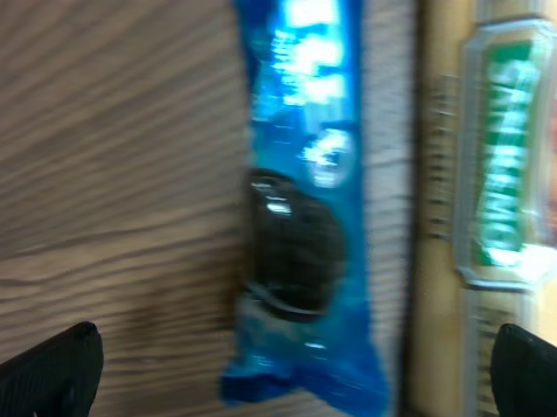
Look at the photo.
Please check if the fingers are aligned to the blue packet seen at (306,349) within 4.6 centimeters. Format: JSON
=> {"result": true}
